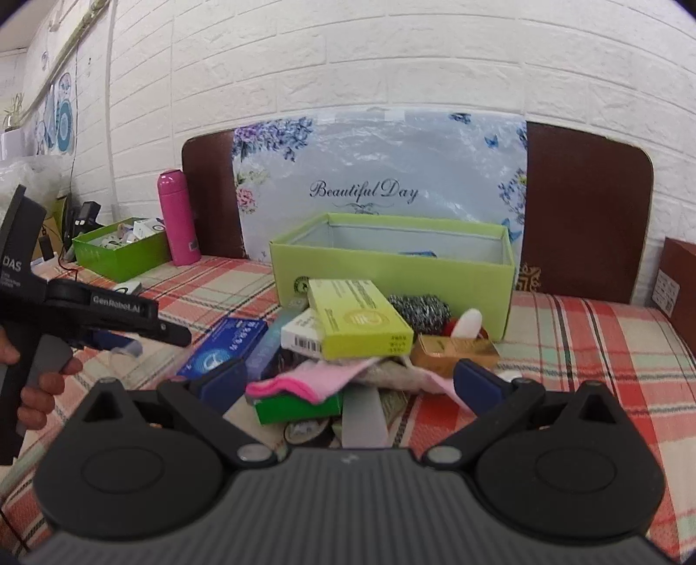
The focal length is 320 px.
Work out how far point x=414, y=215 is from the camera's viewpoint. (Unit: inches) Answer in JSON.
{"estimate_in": 17.8}
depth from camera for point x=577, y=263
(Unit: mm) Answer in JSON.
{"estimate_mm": 382}
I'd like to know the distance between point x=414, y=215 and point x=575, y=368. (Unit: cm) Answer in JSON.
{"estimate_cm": 29.7}
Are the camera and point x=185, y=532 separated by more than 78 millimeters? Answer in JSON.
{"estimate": false}
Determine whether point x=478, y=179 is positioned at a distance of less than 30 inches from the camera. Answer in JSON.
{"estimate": true}
